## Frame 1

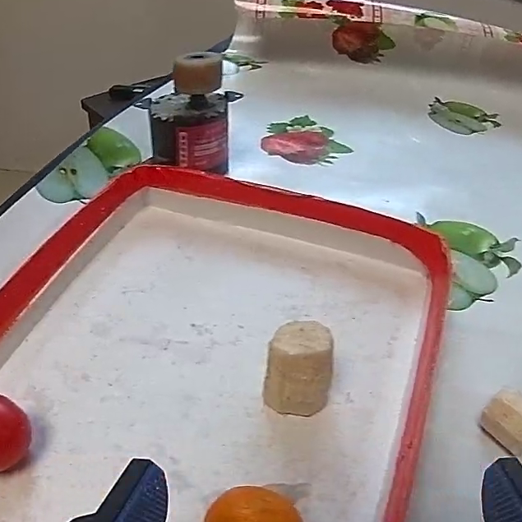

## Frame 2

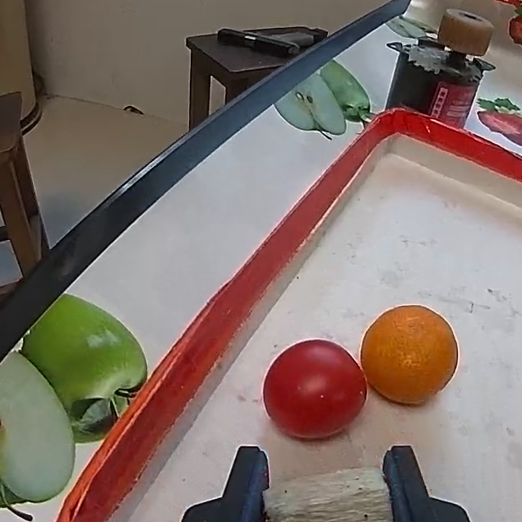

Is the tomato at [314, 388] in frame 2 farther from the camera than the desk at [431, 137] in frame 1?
No

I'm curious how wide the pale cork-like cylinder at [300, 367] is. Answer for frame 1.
2.8 cm

